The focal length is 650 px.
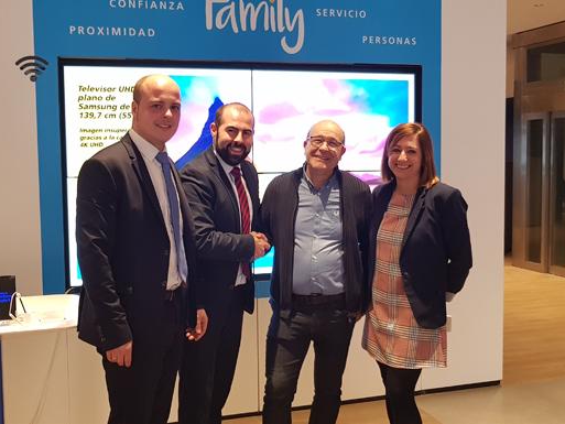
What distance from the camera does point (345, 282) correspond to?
2.76m

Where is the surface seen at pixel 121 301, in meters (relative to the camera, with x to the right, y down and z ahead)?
(-0.54, 0.30, 2.19)

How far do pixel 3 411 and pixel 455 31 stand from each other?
331 centimetres

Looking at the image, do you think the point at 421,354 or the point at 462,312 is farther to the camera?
the point at 462,312

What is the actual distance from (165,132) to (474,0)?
8.70ft

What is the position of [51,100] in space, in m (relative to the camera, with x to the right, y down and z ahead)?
(-1.21, -0.58, 3.39)

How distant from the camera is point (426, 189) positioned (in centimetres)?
269

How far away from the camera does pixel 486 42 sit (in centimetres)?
418

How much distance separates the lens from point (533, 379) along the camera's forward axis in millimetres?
4603

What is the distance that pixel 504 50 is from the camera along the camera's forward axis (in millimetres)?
4204

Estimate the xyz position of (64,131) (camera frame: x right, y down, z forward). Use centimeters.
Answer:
(-116, -43, 345)

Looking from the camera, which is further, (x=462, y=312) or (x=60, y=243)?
(x=462, y=312)

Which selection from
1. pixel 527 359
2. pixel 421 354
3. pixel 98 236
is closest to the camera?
pixel 98 236

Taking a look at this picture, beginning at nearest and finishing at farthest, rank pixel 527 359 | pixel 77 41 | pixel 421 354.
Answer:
pixel 421 354
pixel 77 41
pixel 527 359

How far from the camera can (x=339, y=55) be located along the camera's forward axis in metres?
3.86

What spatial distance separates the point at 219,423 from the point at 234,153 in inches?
47.7

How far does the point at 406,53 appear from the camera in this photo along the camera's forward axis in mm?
4002

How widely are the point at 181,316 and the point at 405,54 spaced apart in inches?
94.6

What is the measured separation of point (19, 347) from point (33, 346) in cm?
7

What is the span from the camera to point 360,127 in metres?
3.96

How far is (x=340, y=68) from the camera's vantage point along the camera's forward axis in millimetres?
3865

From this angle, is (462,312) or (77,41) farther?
(462,312)

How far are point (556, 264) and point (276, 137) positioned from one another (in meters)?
6.55
